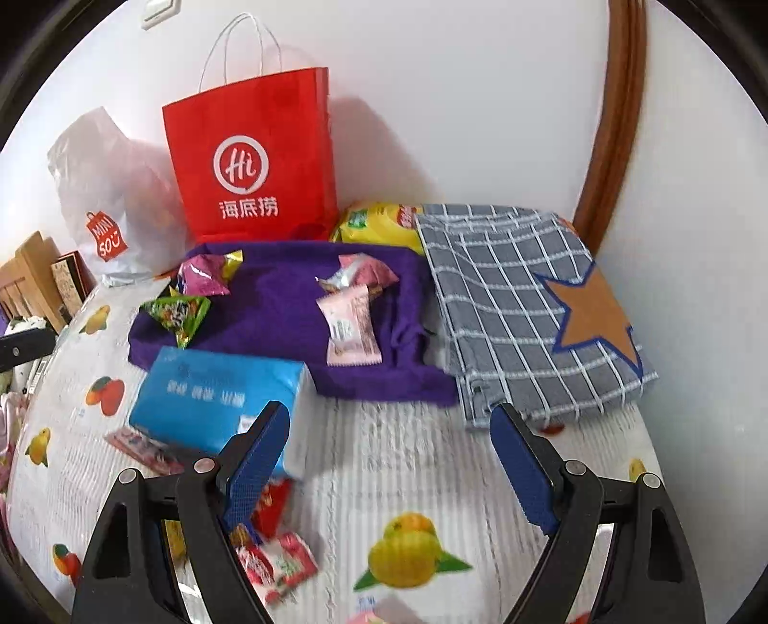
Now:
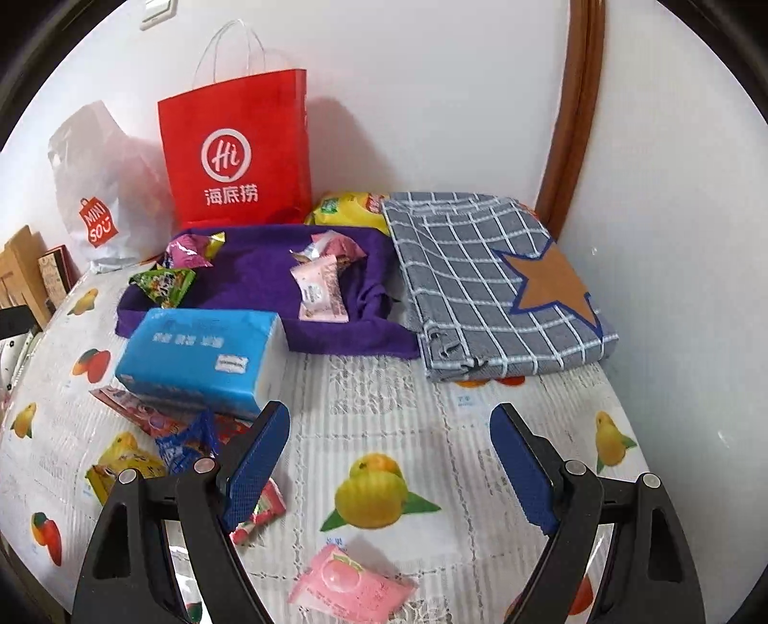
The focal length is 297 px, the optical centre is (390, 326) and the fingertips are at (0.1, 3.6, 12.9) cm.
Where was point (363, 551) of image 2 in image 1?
[395, 609]
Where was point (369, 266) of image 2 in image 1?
[403, 293]
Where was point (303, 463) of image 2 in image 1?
[335, 522]
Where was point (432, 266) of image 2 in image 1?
[473, 299]
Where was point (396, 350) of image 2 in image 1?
[433, 396]
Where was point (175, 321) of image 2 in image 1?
[190, 367]
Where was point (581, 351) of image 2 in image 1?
[621, 395]
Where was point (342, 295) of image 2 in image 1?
[374, 332]
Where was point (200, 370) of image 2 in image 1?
[221, 433]
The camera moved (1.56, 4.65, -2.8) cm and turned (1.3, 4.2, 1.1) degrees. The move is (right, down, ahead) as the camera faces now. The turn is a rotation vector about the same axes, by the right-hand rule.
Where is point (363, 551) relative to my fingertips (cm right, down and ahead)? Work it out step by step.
In image 1: (395, 609)
Lens distortion: too large to triangulate
Estimated depth ~ 16.0 cm
Right of the camera ~ -1.8 cm
Down from the camera ~ 15.5 cm
Offset = (right, down, depth) - fingertips = (-1.8, 15.5, 16.0) - (0.1, 3.6, 12.9) = (-1.9, 11.9, 3.1) cm
Between the fingers? no
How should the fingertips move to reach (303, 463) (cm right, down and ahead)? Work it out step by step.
In image 1: (335, 522)
Lens distortion: too large to triangulate
Estimated depth ~ 20.7 cm
Right of the camera ~ -6.8 cm
Down from the camera ~ 10.7 cm
Offset = (right, down, depth) - fingertips = (-6.8, 10.7, 20.7) - (0.1, 3.6, 12.9) = (-6.9, 7.1, 7.8) cm
Between the fingers? no
